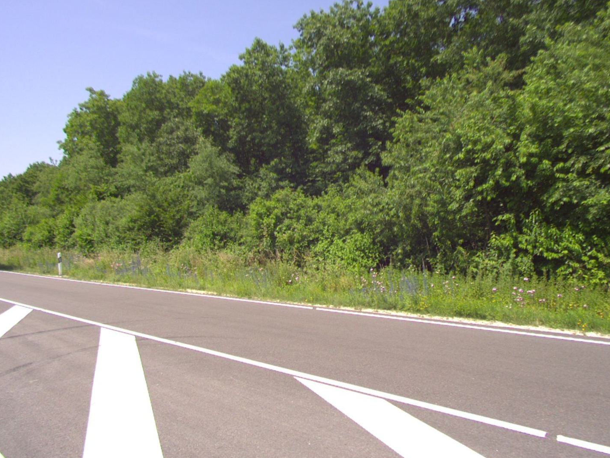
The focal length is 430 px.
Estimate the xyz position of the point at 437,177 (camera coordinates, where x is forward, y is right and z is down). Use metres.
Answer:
(12.82, 3.95, -1.47)

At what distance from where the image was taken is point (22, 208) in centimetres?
4226

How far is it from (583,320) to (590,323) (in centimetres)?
15

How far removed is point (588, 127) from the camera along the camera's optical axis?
1166cm

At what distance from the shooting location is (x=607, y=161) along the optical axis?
1012cm

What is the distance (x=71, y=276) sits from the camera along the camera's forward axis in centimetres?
2035

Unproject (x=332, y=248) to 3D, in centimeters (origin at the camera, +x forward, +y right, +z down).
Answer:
(1597, 100, 72)

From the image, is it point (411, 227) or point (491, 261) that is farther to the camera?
point (411, 227)

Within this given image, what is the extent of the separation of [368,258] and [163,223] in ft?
46.7

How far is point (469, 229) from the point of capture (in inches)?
539

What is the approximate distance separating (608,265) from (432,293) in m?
4.47

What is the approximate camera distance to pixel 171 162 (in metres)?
32.0

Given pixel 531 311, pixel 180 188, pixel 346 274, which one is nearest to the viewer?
pixel 531 311

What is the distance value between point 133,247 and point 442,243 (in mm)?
18164

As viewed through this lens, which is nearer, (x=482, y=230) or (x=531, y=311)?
(x=531, y=311)

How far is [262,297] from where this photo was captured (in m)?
11.9

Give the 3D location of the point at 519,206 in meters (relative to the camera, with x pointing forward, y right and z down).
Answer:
(12.82, 6.36, -0.65)

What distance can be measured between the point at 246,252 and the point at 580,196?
1333 cm

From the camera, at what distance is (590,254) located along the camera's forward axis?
10.6 m

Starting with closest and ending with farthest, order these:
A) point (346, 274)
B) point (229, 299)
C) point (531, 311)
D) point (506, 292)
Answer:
point (531, 311), point (506, 292), point (229, 299), point (346, 274)

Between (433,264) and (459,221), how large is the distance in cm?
223

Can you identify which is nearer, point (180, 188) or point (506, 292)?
point (506, 292)

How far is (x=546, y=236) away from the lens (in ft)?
36.9
